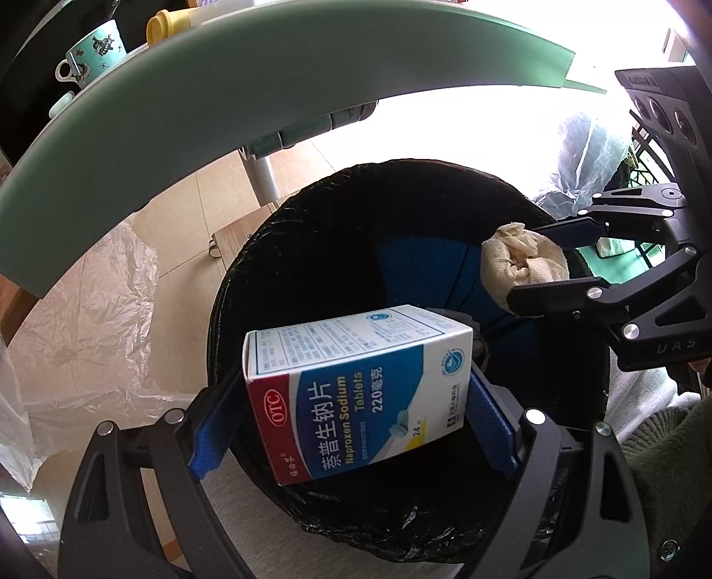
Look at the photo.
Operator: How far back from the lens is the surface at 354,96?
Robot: Approx. 66 mm
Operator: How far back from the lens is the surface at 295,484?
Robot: Approx. 108 mm
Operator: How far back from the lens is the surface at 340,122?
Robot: Approx. 176 mm
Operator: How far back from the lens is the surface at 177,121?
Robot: Approx. 45 mm
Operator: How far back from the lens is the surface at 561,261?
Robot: Approx. 124 mm
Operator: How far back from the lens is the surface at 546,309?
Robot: Approx. 104 mm
